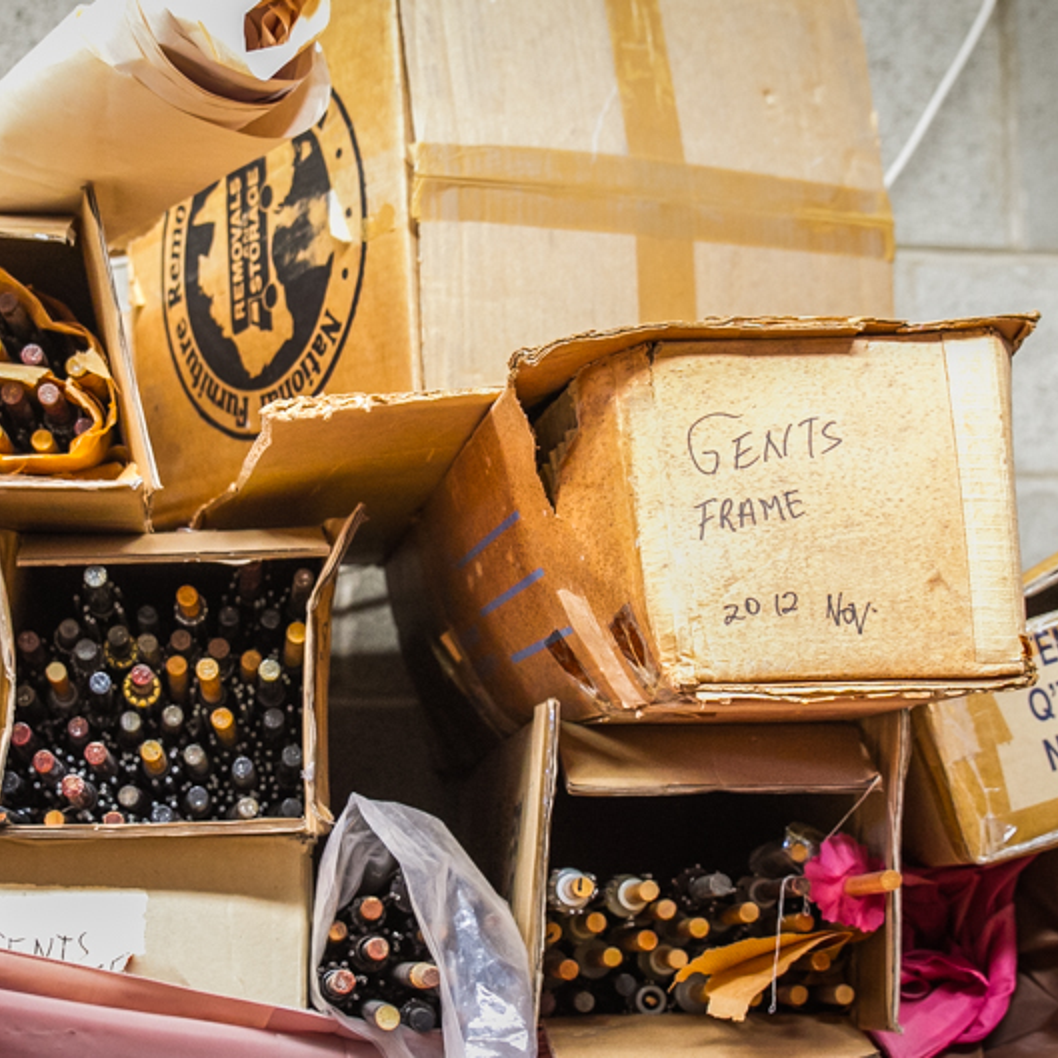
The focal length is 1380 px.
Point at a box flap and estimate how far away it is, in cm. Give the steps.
Pixel: (601, 345)
Endpoints: (513, 361), (1037, 313)
Apparent size = √((1037 − 513)² + (361 − 313)²) = 526 px
True size ≈ 33.6 cm
Depth = focal length × true size / apparent size = 1380 × 33.6 / 526 = 88.2 cm
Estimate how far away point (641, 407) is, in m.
0.869
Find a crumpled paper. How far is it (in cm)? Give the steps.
Pixel: (755, 967)
Endpoints: (679, 983), (849, 931)
Apparent size = √((849 − 679)² + (983 − 931)²) = 178 px
True size ≈ 13.2 cm
Depth = focal length × true size / apparent size = 1380 × 13.2 / 178 = 102.3 cm
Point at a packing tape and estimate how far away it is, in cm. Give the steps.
Pixel: (645, 201)
Endpoints: (413, 177), (889, 225)
Apparent size = √((889 − 413)² + (225 − 177)²) = 478 px
True size ≈ 38.4 cm
Depth = focal length × true size / apparent size = 1380 × 38.4 / 478 = 110.9 cm
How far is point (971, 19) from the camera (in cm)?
160.6
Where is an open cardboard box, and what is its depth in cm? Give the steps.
Pixel: (689, 521)
Endpoints: (203, 515), (1013, 521)
Apparent size = √((1013 − 203)² + (521 − 515)²) = 810 px
True size ≈ 51.1 cm
Depth = focal length × true size / apparent size = 1380 × 51.1 / 810 = 87.1 cm
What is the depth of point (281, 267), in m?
1.173
